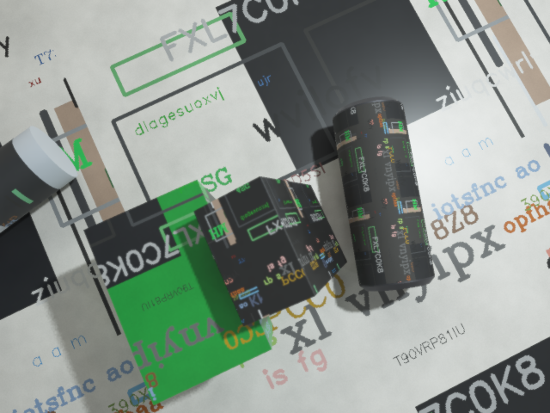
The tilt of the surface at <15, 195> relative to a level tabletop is 49 degrees.
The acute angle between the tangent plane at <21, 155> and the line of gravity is 89 degrees.
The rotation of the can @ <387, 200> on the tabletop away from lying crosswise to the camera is 82 degrees.
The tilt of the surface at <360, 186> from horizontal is 45 degrees.
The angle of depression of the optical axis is 83 degrees.
